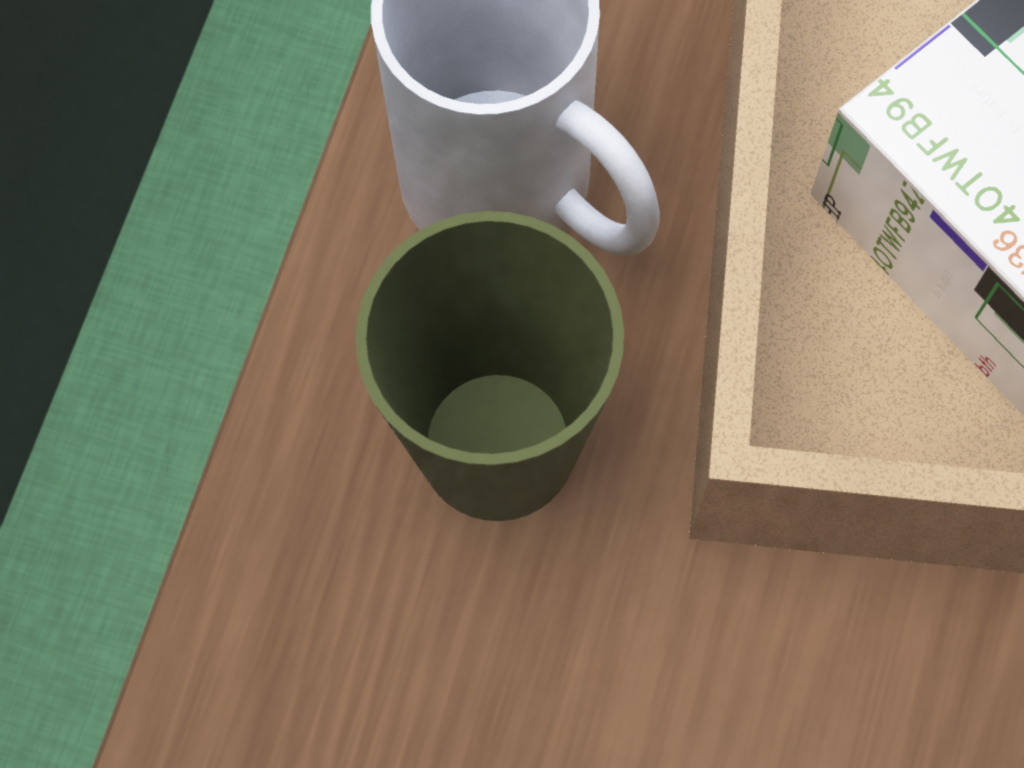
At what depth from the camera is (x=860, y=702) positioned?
0.594 meters

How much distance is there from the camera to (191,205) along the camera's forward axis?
1424 millimetres

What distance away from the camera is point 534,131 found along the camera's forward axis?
0.552 metres

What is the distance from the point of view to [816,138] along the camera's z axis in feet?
2.137

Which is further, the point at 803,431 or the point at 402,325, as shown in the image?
the point at 803,431

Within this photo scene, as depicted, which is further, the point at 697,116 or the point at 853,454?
the point at 697,116

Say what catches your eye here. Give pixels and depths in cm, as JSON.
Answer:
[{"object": "mug", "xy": [511, 136], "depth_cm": 55.0}]

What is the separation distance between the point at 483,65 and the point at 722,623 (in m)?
0.203

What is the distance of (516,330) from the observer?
0.592 meters

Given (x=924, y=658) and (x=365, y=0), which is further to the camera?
(x=365, y=0)

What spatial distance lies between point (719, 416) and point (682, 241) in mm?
114

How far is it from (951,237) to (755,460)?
9.9 centimetres

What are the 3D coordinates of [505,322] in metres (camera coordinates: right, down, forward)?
(-0.002, -0.019, 0.588)

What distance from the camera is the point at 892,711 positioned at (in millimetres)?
593

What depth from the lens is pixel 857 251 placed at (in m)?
0.638

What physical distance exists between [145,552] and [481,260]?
2.769 ft

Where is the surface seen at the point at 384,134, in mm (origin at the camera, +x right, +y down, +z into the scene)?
(-44, -87, 657)

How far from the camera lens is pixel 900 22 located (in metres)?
0.665
